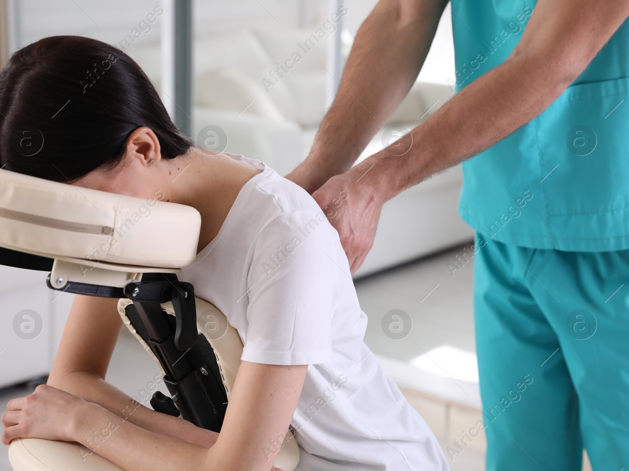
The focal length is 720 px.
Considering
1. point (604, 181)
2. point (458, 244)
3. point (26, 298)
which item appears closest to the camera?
point (604, 181)

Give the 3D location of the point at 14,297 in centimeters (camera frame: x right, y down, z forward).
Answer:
(-103, 21, 245)

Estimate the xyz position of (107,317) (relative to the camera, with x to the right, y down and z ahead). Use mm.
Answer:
(-304, 121, 1054)

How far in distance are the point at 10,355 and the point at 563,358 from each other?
192 centimetres

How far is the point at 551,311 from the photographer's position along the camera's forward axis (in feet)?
3.78

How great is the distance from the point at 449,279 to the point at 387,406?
2.61 metres

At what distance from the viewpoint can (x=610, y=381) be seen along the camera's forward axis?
113cm

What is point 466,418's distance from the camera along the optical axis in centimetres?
238

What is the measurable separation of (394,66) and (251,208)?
0.51 meters

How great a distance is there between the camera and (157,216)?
70 centimetres

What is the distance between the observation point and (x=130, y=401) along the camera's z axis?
952 millimetres

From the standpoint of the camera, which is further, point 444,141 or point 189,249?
point 444,141

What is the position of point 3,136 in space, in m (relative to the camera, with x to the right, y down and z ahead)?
(-0.34, -0.11, 0.77)

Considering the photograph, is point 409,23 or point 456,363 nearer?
point 409,23

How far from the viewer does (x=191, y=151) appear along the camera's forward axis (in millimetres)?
914

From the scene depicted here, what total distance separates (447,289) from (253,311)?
2.69 m

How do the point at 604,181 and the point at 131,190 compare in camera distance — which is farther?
the point at 604,181

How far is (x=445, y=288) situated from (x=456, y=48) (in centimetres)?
227

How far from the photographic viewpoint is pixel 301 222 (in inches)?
33.1

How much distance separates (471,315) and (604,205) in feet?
6.80

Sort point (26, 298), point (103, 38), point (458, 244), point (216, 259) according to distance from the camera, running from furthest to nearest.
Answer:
point (458, 244), point (103, 38), point (26, 298), point (216, 259)

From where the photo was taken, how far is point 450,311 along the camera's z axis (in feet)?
10.4

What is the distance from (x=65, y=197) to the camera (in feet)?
2.13
